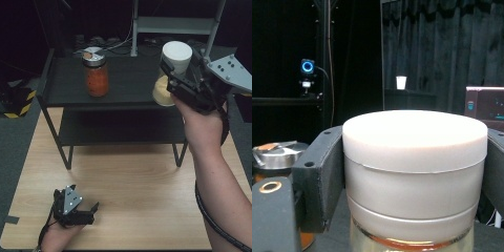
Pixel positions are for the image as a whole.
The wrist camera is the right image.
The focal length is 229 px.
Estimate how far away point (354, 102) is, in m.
1.403
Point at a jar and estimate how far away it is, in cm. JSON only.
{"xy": [414, 173], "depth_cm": 6.7}
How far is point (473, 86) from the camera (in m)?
1.675
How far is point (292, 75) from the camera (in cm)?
124.5
